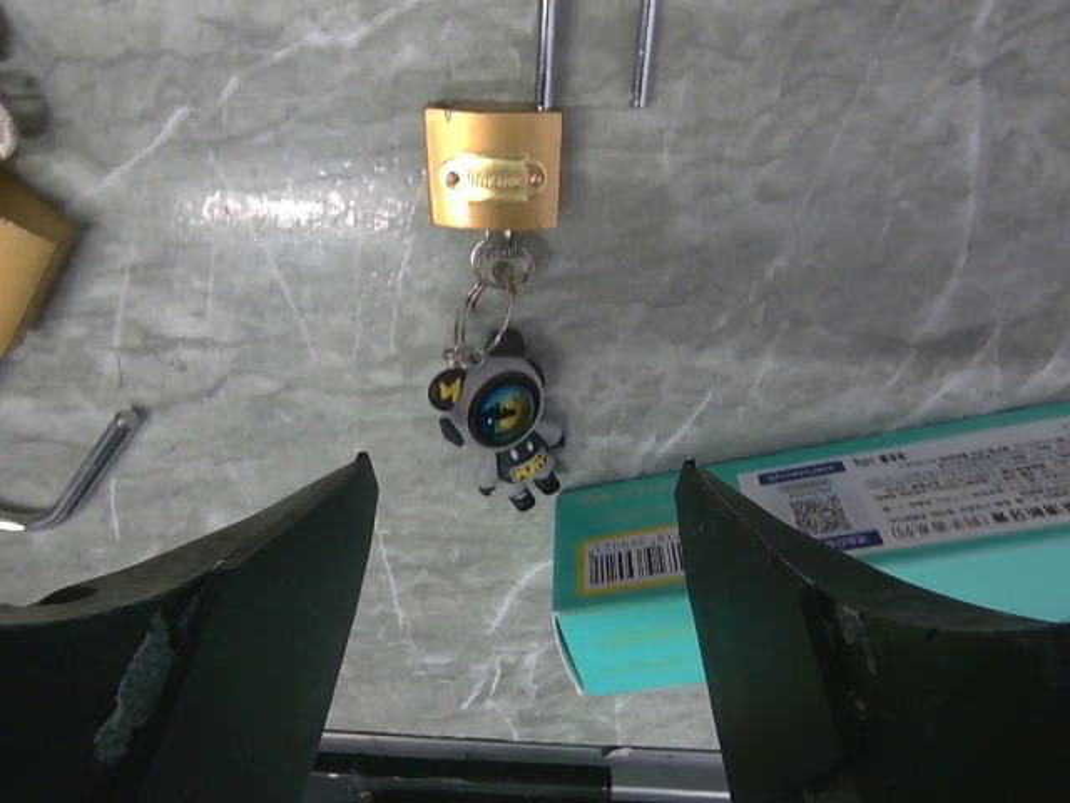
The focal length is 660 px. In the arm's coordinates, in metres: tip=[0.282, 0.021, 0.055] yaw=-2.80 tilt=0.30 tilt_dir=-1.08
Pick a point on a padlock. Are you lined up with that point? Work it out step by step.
Padlock: pixel (492, 151)
Spot straight below the gripper: (532, 411)
Gap right in the image: about -0.008 m
Gap up in the image: about 0.064 m
Image right, in the arm's axes = (cos(yaw), sin(yaw)) = (cos(-2.80), sin(-2.80)) = (-0.942, -0.335)
Image up, in the arm's axes = (-sin(yaw), cos(yaw)) = (0.335, -0.942)
Move = gap right * image right + gap up * image up = -0.008 * (-0.942, -0.335) + 0.064 * (0.335, -0.942) = (0.029, -0.058) m
Target = tip + move = (0.282, 0.021) + (0.029, -0.058) = (0.311, -0.037) m
Length of the move = sqrt(0.029^2 + (-0.058)^2) = 0.065 m
Lined up (within 0.02 m)? 0.065 >= 0.02, so no
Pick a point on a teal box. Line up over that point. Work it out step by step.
Teal box: pixel (957, 506)
Spot straight below the gripper: (532, 411)
Gap right in the image: about 0.109 m
Gap up in the image: about -0.016 m
Image right, in the arm's axes = (cos(yaw), sin(yaw)) = (cos(-2.80), sin(-2.80)) = (-0.942, -0.335)
Image up, in the arm's axes = (-sin(yaw), cos(yaw)) = (0.335, -0.942)
Move = gap right * image right + gap up * image up = 0.109 * (-0.942, -0.335) + (-0.016) * (0.335, -0.942) = (-0.108, -0.021) m
Target = tip + move = (0.282, 0.021) + (-0.108, -0.021) = (0.174, 0.000) m
Length of the move = sqrt((-0.108)^2 + (-0.021)^2) = 0.110 m
Lined up before moving (within 0.02 m)? 0.110 >= 0.02, so no
